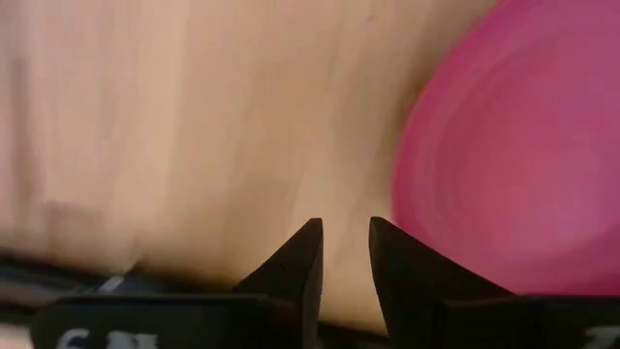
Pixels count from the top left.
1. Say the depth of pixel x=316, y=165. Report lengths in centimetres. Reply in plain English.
Estimated at 23.4 centimeters.
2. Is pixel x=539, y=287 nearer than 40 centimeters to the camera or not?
yes
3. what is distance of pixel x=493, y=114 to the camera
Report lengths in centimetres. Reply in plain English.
Looks like 22.1 centimeters.
